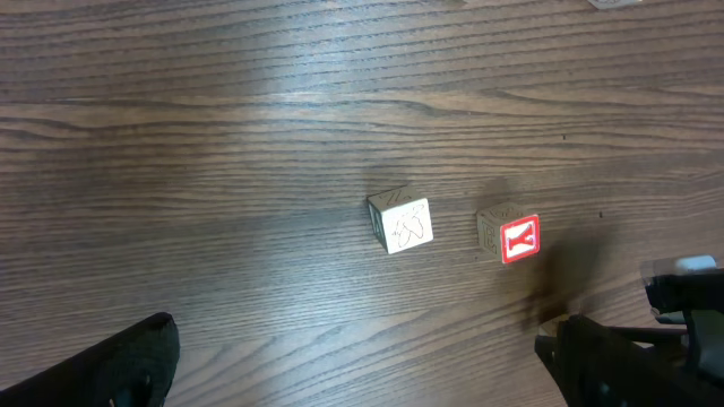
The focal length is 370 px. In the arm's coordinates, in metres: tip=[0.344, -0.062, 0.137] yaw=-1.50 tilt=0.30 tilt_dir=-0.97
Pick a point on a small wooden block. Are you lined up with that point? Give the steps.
Small wooden block: pixel (509, 225)
Spot straight below the gripper: (301, 189)
Gap right in the image ≈ 0.133 m
Gap up in the image ≈ -0.023 m
Image right, in the arm's axes = (cos(yaw), sin(yaw)) = (cos(-1.50), sin(-1.50)) = (0.071, -0.997)
Image up, in the arm's axes = (-sin(yaw), cos(yaw)) = (0.997, 0.071)
Move = gap right × image right + gap up × image up = 0.133 × (0.071, -0.997) + (-0.023) × (0.997, 0.071) = (-0.013, -0.134) m
Goal = tip + move = (0.344, -0.062) + (-0.013, -0.134) = (0.331, -0.196) m
Distance to move = √((-0.013)² + (-0.134)²) = 0.135 m
Lined up (within 0.02 m)? 0.135 ≥ 0.02, so no
